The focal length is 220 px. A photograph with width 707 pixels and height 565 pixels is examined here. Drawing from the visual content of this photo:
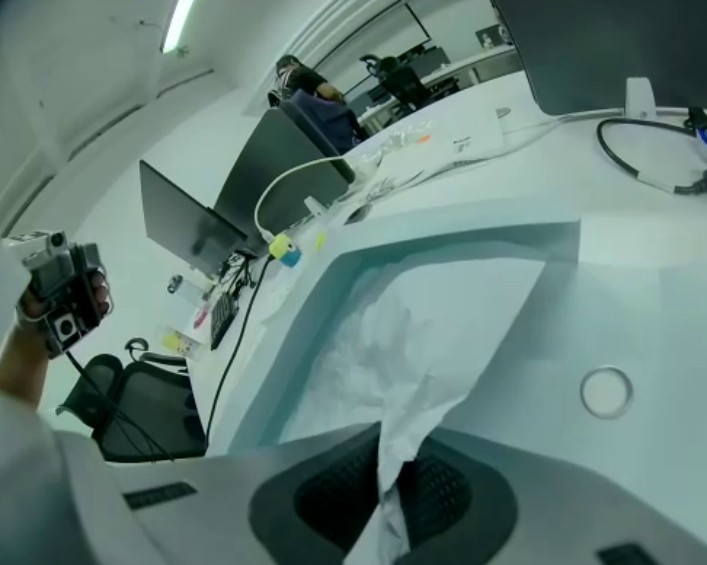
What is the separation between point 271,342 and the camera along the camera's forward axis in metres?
0.19

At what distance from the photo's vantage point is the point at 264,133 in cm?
43.0

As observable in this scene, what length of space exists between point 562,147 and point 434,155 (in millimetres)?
202

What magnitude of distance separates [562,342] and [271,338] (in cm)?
22.4

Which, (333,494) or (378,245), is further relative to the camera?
(378,245)

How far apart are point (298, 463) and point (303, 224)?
642 mm

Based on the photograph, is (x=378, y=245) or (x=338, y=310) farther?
(x=338, y=310)

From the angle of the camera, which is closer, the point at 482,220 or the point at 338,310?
the point at 482,220

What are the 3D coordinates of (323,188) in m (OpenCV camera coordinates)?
(-0.074, -0.224, 0.519)

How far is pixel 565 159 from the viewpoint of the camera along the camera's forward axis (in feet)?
0.53

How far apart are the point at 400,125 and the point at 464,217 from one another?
828 mm

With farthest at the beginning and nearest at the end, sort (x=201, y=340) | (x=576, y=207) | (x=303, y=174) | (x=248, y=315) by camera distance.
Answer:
(x=201, y=340)
(x=303, y=174)
(x=248, y=315)
(x=576, y=207)

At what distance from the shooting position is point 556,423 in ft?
0.23

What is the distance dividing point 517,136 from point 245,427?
476 mm

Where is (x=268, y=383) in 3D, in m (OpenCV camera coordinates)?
(-0.074, 0.083, 0.172)

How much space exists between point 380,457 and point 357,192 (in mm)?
503

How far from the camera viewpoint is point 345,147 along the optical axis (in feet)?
3.78

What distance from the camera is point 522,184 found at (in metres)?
0.18

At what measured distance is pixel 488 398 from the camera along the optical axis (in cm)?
10.1

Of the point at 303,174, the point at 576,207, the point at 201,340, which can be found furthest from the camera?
the point at 201,340

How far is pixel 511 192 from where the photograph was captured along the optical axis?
186 mm

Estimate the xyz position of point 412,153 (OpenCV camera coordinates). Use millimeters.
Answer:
(110, -262, 406)

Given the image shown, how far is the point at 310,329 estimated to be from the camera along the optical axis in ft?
0.66
